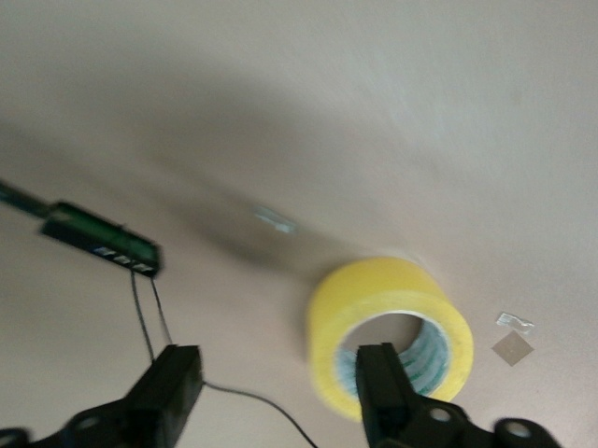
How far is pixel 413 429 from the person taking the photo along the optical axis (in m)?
0.09

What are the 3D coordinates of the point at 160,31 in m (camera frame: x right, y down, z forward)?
(-0.082, -0.114, 0.208)

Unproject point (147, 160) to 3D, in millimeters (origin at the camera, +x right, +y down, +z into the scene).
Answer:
(-101, -44, 235)

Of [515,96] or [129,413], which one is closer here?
[129,413]

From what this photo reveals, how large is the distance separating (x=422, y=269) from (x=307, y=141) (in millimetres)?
126

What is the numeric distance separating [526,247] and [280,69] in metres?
0.21

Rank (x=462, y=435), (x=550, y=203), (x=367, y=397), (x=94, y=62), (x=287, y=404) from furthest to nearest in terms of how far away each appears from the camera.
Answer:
(x=287, y=404) → (x=550, y=203) → (x=94, y=62) → (x=367, y=397) → (x=462, y=435)

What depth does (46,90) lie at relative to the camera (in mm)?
218

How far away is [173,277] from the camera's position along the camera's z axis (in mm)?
265

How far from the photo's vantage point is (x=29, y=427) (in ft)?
1.03

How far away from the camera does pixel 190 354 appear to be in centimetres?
13.3

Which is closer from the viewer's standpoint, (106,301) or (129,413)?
(129,413)

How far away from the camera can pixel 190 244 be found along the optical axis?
0.26 metres

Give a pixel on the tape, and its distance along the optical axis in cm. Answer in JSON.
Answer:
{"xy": [373, 298], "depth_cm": 22.0}

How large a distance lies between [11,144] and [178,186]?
10.7 cm

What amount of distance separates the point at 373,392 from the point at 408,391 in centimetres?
1.1

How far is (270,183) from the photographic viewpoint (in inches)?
9.54

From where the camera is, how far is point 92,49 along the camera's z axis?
0.21m
